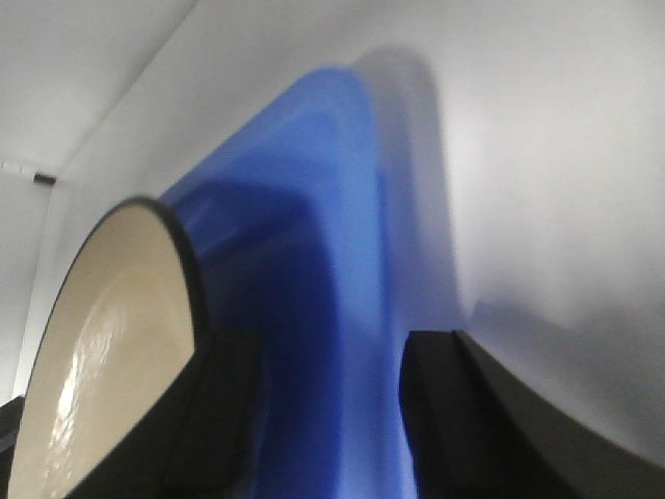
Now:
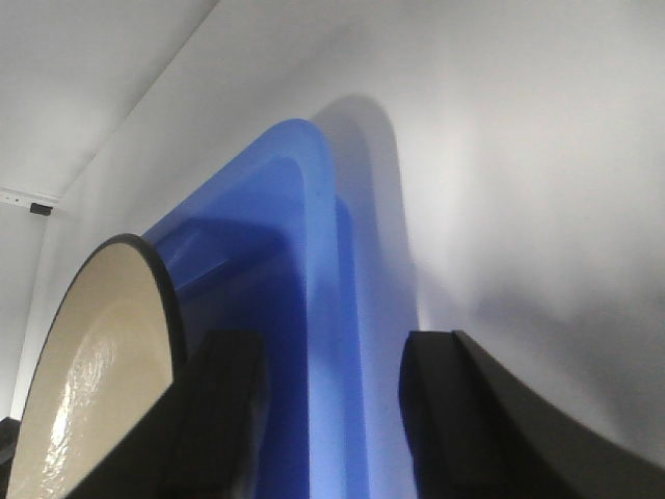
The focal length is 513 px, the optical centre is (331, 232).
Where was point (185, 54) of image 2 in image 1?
[198, 15]
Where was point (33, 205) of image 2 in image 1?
[37, 176]
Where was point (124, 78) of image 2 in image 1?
[132, 41]
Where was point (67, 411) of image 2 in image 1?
[74, 383]
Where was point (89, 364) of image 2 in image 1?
[98, 334]
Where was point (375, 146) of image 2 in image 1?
[414, 102]
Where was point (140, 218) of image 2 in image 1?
[150, 187]
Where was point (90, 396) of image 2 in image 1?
[99, 368]
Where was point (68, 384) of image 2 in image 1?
[75, 355]
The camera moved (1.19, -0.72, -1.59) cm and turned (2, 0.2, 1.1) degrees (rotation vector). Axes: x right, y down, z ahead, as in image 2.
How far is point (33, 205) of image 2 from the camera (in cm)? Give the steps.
In image 1: (37, 176)
Lens distortion: small
Without the rotation = (37, 176) rotated by (-2, -0.2, -1.1) degrees = (35, 200)
Shift in y = 200 - 205 = -5 px, too small to triangulate
Depth ≈ 76.3 cm
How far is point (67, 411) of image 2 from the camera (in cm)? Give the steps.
In image 1: (74, 383)
Lens distortion: small
Without the rotation = (74, 383) rotated by (-2, -0.2, -1.1) degrees = (72, 408)
Shift in x = 72 - 67 = 5 px, too small to triangulate
Depth ≈ 29.4 cm
